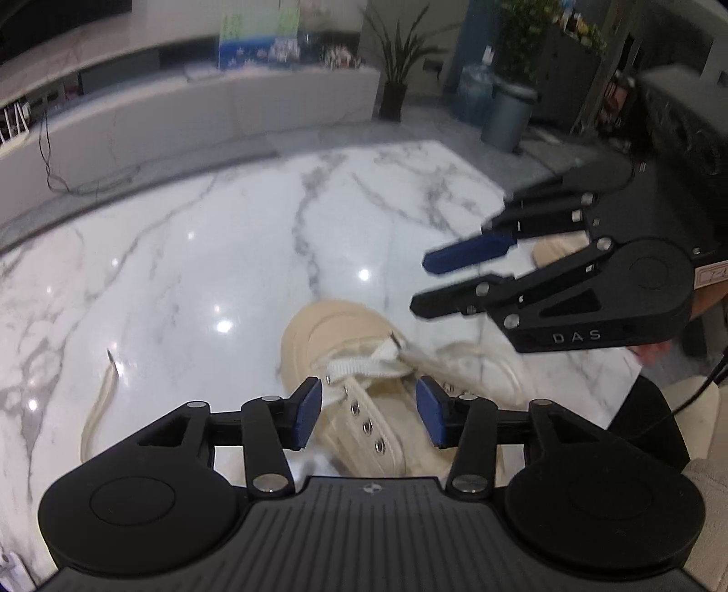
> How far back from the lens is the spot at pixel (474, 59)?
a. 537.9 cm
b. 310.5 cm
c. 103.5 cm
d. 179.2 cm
d. 179.2 cm
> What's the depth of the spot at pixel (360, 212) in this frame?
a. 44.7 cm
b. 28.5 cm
a. 44.7 cm
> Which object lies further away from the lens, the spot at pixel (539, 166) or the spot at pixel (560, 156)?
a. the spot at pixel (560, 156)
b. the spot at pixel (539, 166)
a. the spot at pixel (560, 156)
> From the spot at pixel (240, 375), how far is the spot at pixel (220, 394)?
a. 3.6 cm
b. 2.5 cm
b. 2.5 cm
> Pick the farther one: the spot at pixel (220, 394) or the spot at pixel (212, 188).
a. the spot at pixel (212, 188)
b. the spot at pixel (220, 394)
a. the spot at pixel (212, 188)
